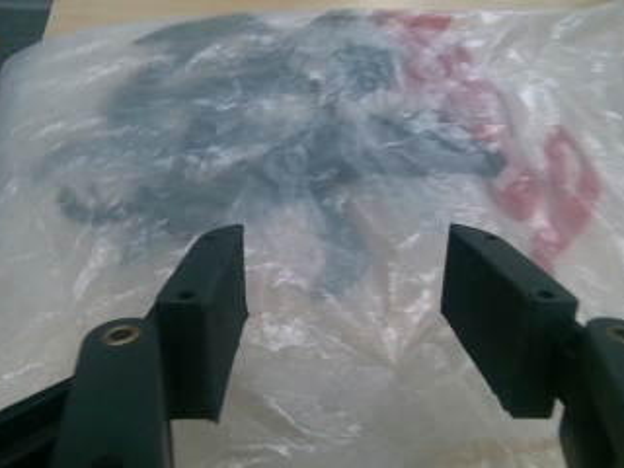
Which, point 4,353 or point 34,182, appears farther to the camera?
point 34,182

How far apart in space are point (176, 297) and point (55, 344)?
8.2cm

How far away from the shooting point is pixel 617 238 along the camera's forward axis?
177 millimetres

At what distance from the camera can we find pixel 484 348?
88 millimetres

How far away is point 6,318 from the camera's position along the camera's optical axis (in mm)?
132

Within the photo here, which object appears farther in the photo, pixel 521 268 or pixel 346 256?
pixel 346 256

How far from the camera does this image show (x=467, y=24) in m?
0.266

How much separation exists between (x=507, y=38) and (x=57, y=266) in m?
0.274

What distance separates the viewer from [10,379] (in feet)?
0.405

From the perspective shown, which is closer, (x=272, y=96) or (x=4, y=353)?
(x=4, y=353)

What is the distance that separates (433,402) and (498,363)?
5.8 cm

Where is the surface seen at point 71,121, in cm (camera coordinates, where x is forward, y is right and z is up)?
(17.7, -10.2, 4.8)

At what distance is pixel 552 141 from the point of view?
0.671 ft

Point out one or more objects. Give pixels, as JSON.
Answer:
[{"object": "bag", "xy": [318, 166]}]

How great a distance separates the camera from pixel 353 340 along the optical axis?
0.466ft

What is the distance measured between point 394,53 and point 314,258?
13.9cm

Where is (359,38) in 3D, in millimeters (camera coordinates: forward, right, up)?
(241, 27, 112)

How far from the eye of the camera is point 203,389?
74 millimetres
